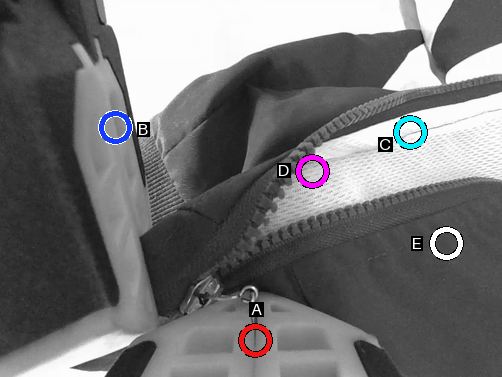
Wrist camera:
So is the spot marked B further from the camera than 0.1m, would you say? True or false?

false

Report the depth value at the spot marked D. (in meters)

0.107

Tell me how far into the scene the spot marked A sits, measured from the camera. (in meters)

0.065

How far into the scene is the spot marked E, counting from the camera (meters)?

0.121

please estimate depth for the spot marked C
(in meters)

0.124

